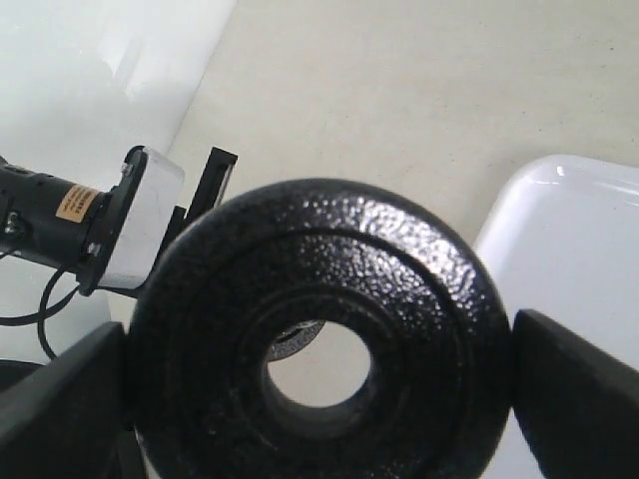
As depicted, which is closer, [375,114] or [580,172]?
[580,172]

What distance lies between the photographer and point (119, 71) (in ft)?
2.542

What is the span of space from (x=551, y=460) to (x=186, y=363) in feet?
0.224

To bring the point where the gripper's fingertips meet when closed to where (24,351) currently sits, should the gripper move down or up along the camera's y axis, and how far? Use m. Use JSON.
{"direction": "down", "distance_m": 0.213}

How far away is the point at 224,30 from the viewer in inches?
33.81

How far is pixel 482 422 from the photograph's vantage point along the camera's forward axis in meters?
0.096

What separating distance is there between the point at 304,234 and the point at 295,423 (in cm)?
3.4

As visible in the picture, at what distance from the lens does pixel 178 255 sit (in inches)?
3.67

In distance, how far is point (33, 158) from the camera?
0.767 m

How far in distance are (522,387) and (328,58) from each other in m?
0.520

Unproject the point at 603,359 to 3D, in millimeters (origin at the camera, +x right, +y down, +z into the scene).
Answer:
(47, 23, 82)

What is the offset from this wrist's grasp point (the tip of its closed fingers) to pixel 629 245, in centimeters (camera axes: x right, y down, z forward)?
(15.6, -1.8, 12.8)

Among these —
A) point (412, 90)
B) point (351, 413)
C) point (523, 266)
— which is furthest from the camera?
point (412, 90)

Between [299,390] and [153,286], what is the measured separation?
34 millimetres

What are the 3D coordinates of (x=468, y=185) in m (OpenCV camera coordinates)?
(0.106, -0.023, 0.345)

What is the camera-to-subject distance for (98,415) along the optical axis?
0.282 feet

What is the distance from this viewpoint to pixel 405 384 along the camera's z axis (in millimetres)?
95

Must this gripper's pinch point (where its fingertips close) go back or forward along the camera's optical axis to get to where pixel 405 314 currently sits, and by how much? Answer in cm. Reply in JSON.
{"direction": "back", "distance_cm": 2.6}

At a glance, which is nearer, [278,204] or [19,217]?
[278,204]

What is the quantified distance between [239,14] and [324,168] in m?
0.507

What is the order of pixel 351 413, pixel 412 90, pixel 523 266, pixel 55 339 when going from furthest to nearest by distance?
pixel 55 339
pixel 412 90
pixel 523 266
pixel 351 413

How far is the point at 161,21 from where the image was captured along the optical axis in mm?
783

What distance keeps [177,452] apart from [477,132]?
31.7cm

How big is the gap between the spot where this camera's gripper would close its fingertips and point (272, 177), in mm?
462

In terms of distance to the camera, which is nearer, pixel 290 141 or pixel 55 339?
pixel 290 141

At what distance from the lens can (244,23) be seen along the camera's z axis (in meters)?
0.836

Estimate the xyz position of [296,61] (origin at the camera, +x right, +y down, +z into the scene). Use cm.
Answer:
(-2.8, -20.0, 63.0)
